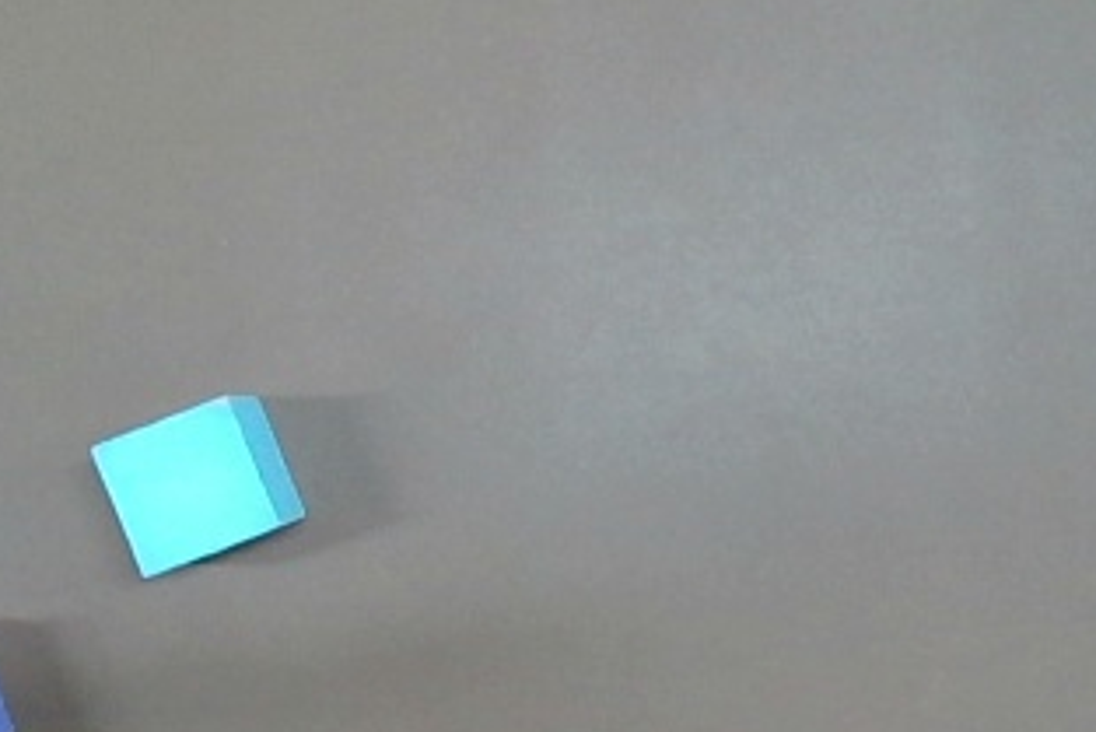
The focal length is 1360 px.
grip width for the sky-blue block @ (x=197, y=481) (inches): 2.8
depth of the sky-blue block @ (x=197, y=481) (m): 0.556
